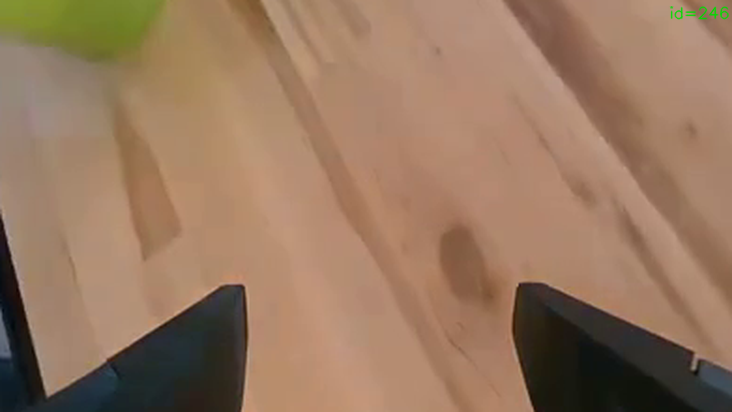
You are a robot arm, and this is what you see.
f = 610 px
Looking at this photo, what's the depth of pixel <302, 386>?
Somewhere near 25.4 cm.
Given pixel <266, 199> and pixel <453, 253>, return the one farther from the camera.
That's pixel <266, 199>.
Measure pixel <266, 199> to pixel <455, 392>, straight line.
It comes to 11.8 cm.
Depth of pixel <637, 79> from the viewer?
Roughly 20.8 cm from the viewpoint.
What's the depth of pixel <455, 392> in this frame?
Looks like 22.3 cm.
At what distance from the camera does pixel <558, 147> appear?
I'd say 21.7 cm.
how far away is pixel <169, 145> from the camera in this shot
Maybe 31.1 cm.
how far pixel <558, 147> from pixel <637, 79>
3.3 cm
